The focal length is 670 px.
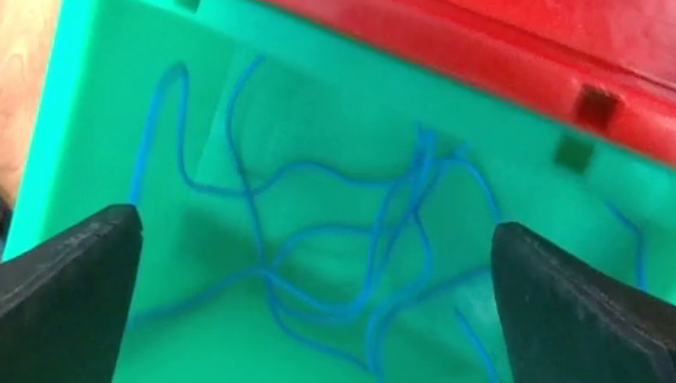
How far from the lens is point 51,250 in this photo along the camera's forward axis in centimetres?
11.4

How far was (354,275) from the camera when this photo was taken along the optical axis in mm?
231

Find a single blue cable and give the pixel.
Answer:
[335,228]

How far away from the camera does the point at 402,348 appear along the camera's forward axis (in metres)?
0.231

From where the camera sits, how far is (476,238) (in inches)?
8.44

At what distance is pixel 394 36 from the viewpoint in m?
0.132

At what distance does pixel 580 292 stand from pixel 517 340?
0.034 metres

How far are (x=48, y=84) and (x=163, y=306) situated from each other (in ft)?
0.286

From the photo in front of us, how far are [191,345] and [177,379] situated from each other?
0.058 feet

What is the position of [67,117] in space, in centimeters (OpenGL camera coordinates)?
(-6.8, 1.9, -16.6)

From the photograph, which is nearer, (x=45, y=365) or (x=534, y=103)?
(x=45, y=365)

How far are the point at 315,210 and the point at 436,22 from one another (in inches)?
4.47

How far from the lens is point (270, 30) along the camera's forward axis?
141mm

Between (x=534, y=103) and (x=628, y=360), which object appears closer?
(x=628, y=360)

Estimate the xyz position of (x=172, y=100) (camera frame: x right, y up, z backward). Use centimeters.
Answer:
(-5.1, 2.8, -20.4)

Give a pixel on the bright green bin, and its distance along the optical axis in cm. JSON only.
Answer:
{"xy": [98, 76], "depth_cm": 16.8}

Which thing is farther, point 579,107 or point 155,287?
point 155,287

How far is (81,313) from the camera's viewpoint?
0.387 feet

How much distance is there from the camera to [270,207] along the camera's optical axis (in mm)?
237
